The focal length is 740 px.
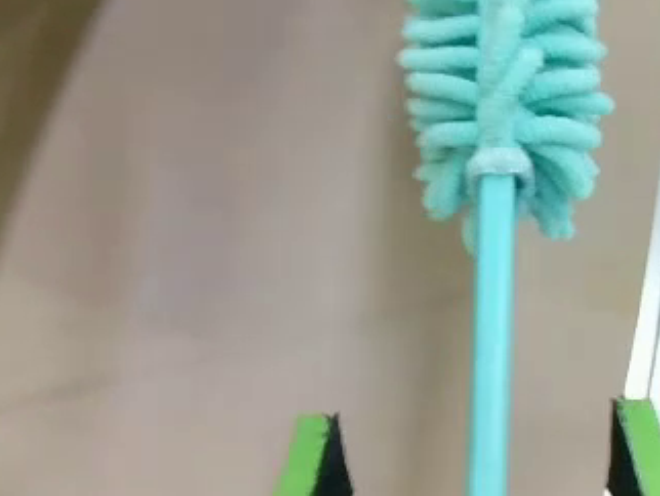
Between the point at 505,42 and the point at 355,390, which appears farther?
the point at 355,390

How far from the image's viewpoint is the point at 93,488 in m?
0.42

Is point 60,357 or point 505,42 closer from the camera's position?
point 505,42

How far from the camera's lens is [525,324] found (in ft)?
1.48

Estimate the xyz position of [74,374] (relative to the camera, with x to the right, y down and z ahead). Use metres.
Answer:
(-0.158, 0.077, 0.436)

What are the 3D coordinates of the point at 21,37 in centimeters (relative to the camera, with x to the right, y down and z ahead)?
(-22.6, -14.7, 49.3)

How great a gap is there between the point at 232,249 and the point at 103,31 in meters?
0.18

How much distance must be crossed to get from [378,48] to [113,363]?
0.27m

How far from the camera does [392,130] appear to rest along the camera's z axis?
0.48 metres

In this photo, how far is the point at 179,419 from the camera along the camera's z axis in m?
0.43

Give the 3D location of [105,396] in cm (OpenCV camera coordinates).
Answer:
(-13.7, 8.9, 43.4)

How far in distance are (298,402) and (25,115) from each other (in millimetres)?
265

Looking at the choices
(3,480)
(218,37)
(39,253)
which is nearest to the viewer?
(3,480)

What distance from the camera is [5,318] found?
0.44 meters

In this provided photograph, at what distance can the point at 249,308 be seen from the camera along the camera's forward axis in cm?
45.0

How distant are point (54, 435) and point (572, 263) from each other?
0.34 meters

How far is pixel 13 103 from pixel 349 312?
10.69 inches

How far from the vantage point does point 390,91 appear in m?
0.49

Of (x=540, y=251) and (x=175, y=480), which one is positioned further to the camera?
(x=540, y=251)

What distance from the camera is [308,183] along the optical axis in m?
0.47

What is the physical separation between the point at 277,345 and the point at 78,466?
144mm

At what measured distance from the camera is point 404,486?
425 mm

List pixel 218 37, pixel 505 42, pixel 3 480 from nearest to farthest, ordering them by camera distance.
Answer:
pixel 505 42 → pixel 3 480 → pixel 218 37
